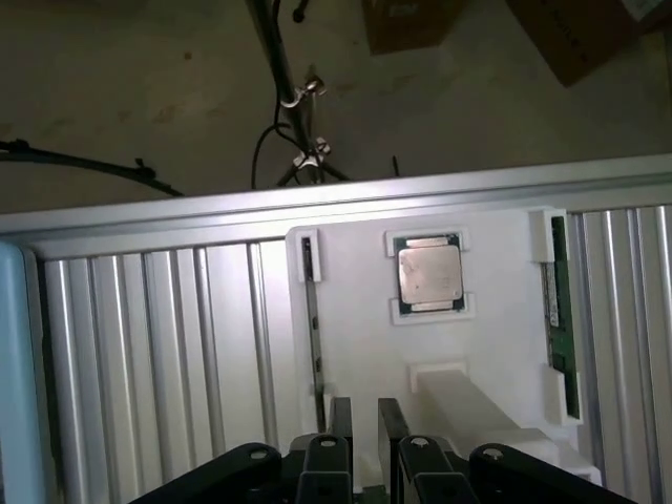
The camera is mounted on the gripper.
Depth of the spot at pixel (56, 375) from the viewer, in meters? That's 0.302 meters.
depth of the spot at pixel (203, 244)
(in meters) Roughly 0.304 meters from the viewpoint.
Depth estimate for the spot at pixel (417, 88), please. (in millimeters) Maybe 1160 millimeters.
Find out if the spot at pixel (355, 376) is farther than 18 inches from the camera No
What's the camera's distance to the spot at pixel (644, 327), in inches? That's 11.9 inches.
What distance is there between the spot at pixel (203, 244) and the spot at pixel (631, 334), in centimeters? Just about 32.4 centimeters.
